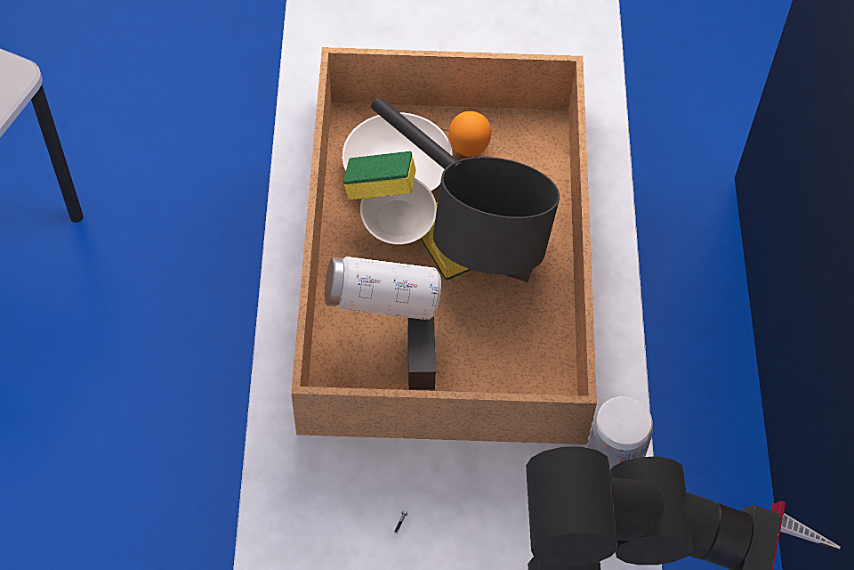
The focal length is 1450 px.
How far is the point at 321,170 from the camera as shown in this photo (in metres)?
2.147

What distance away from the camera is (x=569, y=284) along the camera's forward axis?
212.8 cm

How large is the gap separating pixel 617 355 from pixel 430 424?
1.000ft

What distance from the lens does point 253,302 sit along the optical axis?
9.688 feet

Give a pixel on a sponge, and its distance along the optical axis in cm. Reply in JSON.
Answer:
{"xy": [380, 175], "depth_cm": 207.6}

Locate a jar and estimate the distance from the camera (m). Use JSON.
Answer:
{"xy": [382, 288], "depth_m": 1.963}

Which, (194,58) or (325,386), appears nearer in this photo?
(325,386)

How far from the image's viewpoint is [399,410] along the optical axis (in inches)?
75.63

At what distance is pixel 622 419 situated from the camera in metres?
1.858

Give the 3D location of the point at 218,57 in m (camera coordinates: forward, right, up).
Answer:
(3.305, -0.477, 0.520)

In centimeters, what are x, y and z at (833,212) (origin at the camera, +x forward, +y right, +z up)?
(238.4, 67.1, 12.0)

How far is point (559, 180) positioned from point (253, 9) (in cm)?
139.5

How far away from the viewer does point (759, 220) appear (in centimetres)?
290.6

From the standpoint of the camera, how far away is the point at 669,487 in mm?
1623

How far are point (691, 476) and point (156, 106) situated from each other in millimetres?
1424

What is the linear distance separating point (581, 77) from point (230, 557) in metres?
1.111

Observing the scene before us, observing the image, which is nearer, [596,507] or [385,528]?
[596,507]

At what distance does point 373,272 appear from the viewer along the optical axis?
1964mm

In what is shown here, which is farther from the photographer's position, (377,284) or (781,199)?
(781,199)
